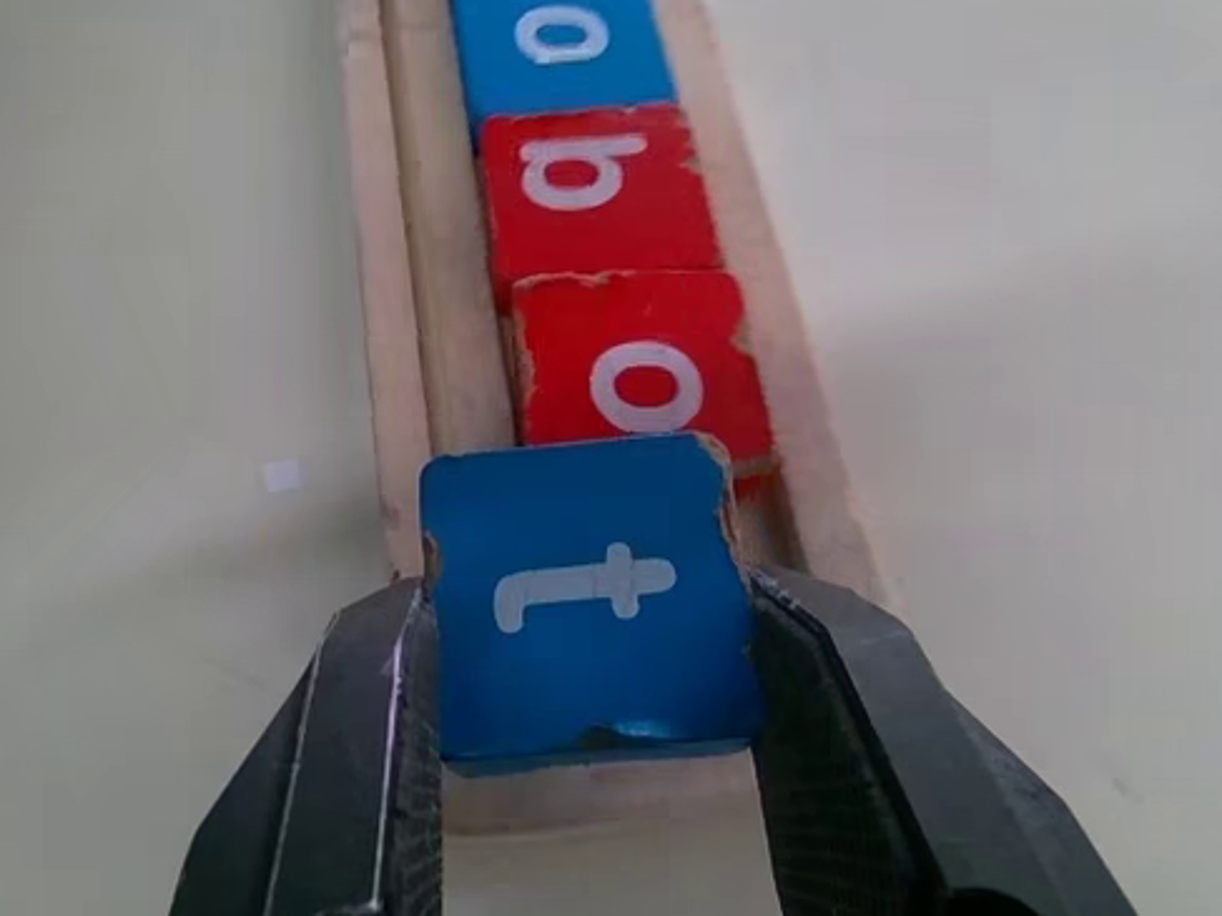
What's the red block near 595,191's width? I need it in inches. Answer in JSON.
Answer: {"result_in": 1.3}
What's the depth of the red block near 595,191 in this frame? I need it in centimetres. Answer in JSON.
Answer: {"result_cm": 14.4}
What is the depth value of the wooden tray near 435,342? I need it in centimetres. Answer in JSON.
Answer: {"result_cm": 14.1}
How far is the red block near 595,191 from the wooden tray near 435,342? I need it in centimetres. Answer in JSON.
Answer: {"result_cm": 3.3}
